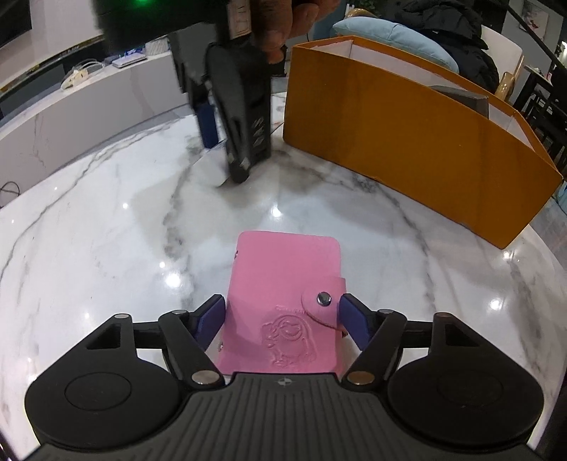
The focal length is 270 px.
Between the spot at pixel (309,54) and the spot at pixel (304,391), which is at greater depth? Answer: the spot at pixel (309,54)
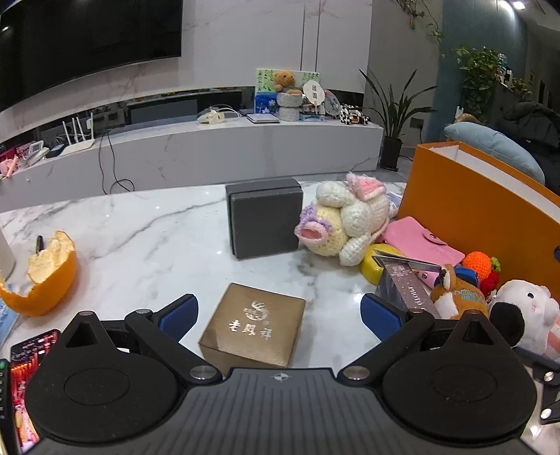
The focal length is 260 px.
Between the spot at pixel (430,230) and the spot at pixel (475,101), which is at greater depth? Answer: the spot at pixel (475,101)
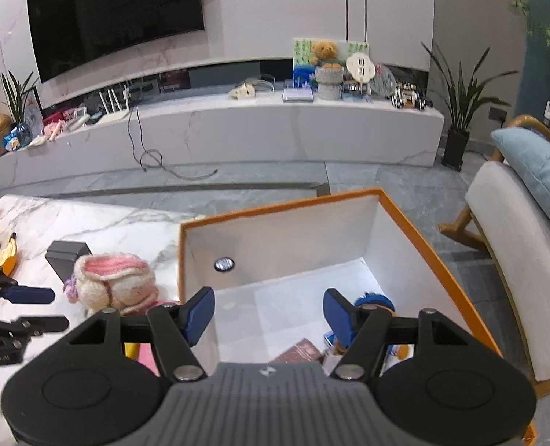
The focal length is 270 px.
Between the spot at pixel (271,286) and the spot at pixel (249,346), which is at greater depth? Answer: the spot at pixel (271,286)
